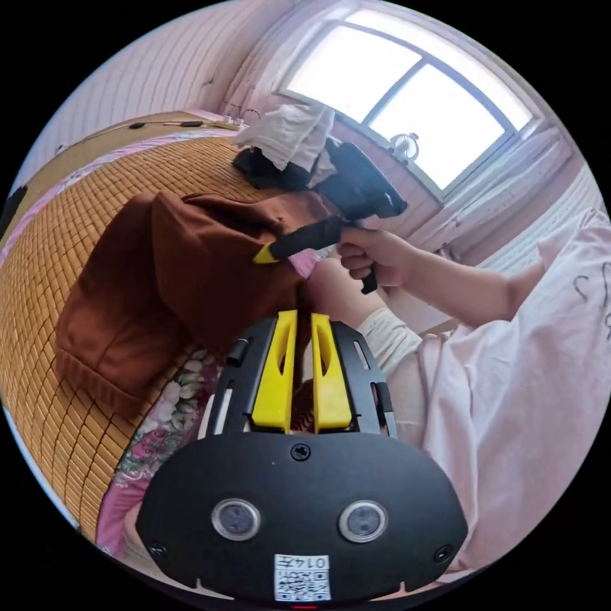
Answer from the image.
**Tell me which of the spot at [404, 356] and the spot at [319, 267] is more distant from the lens.**
the spot at [319, 267]

**Give the depth of the spot at [277, 162] relative to the camera. Report lengths in centimeters.**
47.1 centimetres

**Compute the depth of the spot at [380, 345] in camera coordinates. Report lengths in centimeters.**
30.8 centimetres

**Which is the more faraway one, the spot at [377, 326] or the spot at [330, 262]?**
the spot at [330, 262]

